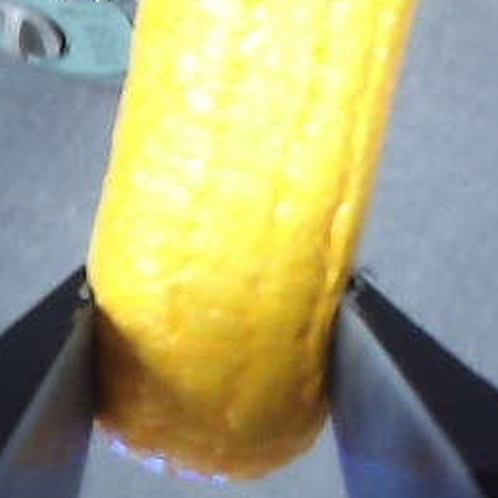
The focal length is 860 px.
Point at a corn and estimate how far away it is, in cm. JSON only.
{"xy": [279, 27], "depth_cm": 10.6}
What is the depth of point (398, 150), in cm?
46.7
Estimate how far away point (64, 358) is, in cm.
10.2
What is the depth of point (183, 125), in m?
0.109
